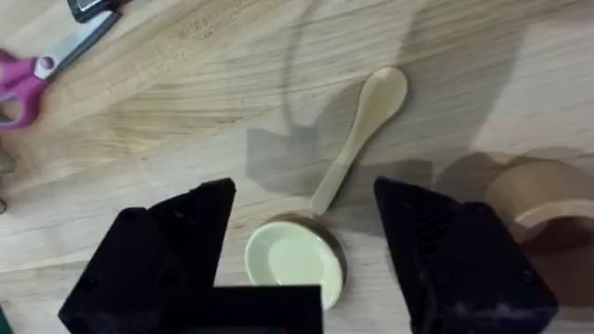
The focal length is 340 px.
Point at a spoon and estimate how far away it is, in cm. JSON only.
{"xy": [384, 91], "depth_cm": 20.5}
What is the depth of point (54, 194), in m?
0.355
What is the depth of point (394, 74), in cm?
20.0
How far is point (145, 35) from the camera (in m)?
0.258
